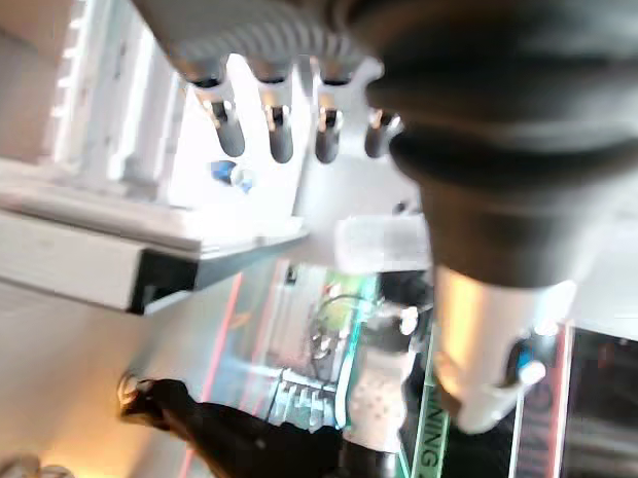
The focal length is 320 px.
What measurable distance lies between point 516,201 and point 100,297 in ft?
0.789

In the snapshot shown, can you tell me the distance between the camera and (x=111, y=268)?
8.50 inches

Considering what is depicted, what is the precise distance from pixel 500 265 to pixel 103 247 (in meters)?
0.233

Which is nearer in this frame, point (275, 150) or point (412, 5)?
point (412, 5)

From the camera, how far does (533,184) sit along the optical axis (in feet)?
0.197

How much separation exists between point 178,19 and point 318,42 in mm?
32

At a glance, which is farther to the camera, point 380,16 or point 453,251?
point 453,251

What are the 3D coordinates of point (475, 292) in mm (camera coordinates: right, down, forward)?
(42, 14, 86)

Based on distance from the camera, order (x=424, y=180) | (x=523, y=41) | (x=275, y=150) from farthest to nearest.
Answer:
(x=275, y=150) > (x=424, y=180) > (x=523, y=41)

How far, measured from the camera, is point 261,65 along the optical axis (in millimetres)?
113

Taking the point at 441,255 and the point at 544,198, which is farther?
the point at 441,255

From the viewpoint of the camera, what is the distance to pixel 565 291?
0.079 meters

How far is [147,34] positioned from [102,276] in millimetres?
216

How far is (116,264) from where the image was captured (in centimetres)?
21.6

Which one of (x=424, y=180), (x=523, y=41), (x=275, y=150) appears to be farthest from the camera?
(x=275, y=150)

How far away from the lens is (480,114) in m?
0.056

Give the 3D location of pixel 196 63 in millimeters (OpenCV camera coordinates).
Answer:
(-35, -50, 97)

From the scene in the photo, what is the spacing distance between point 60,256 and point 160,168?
0.374 feet

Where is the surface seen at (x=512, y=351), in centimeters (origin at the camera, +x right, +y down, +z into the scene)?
(6.0, 3.5, 9.7)

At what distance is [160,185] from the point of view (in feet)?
0.988

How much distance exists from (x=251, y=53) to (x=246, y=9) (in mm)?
16

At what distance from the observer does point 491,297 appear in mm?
84

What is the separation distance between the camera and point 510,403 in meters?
0.115
